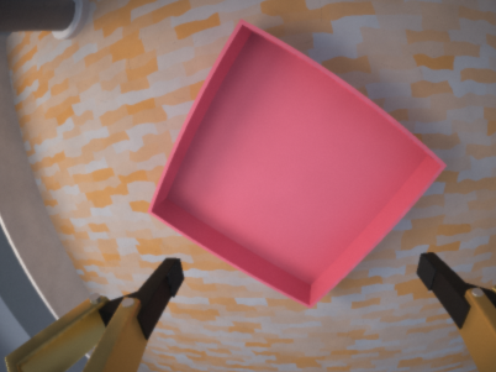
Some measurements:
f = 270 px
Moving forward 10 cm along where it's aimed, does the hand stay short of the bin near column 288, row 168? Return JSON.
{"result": true}
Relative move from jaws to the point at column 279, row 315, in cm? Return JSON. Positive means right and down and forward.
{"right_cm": -1.5, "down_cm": 30.0, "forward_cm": 30.1}
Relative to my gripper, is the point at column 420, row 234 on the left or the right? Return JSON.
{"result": "right"}
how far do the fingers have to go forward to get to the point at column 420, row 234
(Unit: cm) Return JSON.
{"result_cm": 25.2}
